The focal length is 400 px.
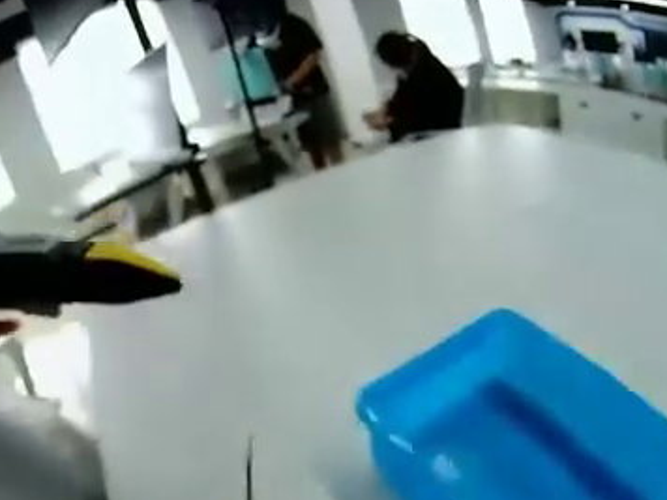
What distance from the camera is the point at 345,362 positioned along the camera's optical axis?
295mm

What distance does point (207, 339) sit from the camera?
0.351 meters

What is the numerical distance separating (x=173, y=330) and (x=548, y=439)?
351 millimetres

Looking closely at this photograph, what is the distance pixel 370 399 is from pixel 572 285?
0.265 m

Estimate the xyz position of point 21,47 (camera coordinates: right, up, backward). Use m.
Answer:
(-2.648, 2.122, -2.507)

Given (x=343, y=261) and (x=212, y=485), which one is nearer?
(x=212, y=485)

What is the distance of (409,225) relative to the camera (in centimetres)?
50.8

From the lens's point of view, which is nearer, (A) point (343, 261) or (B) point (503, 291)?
(B) point (503, 291)

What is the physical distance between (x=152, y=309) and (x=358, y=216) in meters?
0.306

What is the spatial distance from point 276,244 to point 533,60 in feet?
18.836

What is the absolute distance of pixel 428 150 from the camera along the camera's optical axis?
856 millimetres

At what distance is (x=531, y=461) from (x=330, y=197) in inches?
20.74

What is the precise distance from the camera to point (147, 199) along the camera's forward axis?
1950mm

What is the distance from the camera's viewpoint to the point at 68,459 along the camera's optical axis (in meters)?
0.200

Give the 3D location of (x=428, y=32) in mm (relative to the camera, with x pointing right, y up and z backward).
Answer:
(1191, 2504, -3984)

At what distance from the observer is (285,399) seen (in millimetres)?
268

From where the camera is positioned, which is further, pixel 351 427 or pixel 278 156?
pixel 278 156

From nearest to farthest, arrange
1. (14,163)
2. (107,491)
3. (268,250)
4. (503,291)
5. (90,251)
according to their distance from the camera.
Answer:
1. (90,251)
2. (107,491)
3. (503,291)
4. (268,250)
5. (14,163)

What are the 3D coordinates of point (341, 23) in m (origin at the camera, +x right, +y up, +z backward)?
(0.197, 2.158, -3.337)

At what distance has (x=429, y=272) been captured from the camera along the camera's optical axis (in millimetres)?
395

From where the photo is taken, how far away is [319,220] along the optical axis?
1.889 feet

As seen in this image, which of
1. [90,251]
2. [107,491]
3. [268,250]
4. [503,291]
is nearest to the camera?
[90,251]

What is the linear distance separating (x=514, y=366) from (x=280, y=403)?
0.166 m
